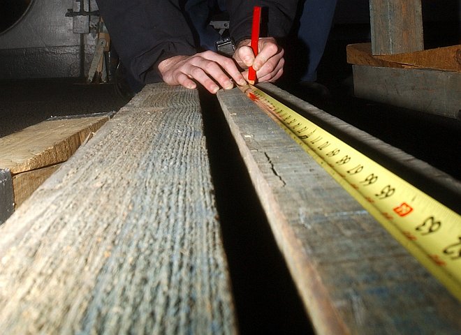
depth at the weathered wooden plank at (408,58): 117.5 centimeters
